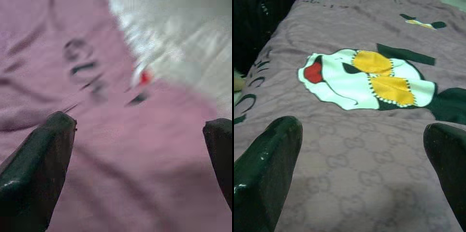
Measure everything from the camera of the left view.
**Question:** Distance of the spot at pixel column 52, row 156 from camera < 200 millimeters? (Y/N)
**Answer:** Y

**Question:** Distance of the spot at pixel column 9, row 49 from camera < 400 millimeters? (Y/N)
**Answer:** Y

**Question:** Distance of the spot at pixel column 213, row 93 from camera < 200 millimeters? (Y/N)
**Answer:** N

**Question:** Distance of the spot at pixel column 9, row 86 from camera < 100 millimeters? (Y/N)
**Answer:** N

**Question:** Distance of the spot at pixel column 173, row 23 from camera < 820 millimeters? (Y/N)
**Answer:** Y

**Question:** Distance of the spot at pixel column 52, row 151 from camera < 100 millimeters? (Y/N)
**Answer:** Y

